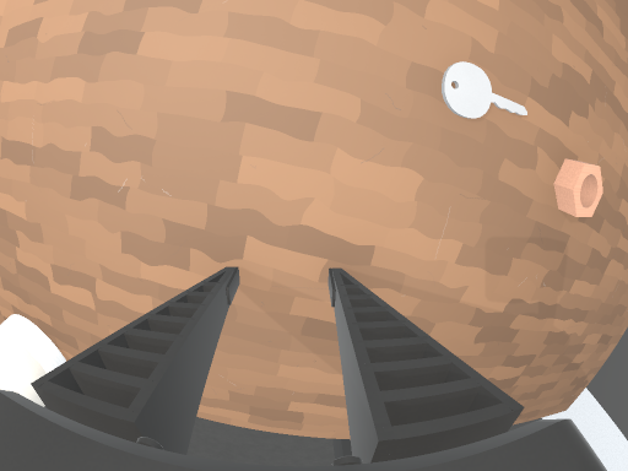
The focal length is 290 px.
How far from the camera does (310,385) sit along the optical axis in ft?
0.565

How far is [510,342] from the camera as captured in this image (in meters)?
0.173

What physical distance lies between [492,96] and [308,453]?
2156 millimetres

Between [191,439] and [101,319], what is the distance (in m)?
2.053

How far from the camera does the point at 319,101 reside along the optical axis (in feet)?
0.373

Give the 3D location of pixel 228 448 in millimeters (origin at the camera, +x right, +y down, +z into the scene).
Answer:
(-587, 1465, 1560)

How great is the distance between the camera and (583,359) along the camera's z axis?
0.663 ft

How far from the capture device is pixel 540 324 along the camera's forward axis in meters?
0.169

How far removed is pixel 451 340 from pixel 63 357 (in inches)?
11.89

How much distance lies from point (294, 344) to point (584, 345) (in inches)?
11.74

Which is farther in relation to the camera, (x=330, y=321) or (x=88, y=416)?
(x=330, y=321)

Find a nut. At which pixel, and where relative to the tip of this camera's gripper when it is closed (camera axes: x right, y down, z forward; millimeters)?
(572, 187), offset (159, -47, -25)

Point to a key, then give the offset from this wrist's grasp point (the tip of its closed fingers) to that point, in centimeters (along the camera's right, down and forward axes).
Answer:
[472, 92], offset (8.9, -8.6, -3.0)

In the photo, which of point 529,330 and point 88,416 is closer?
point 88,416

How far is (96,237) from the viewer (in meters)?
0.130

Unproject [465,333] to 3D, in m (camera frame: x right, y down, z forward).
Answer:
(0.099, 0.064, 0.164)

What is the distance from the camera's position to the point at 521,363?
7.27 inches

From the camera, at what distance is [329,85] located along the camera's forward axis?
0.111 m
